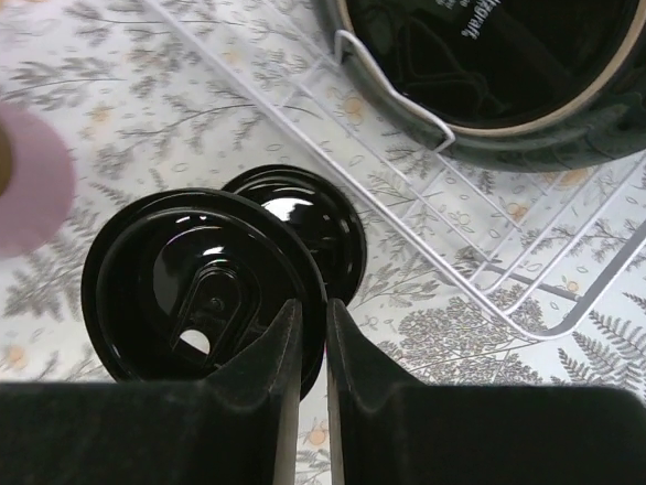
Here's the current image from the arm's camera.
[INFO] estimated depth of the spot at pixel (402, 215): 309 millimetres
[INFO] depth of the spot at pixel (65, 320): 298 millimetres
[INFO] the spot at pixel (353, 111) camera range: 308 millimetres
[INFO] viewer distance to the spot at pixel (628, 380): 317 millimetres
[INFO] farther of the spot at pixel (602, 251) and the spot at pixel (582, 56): the spot at pixel (602, 251)
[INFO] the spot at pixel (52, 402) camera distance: 33 millimetres
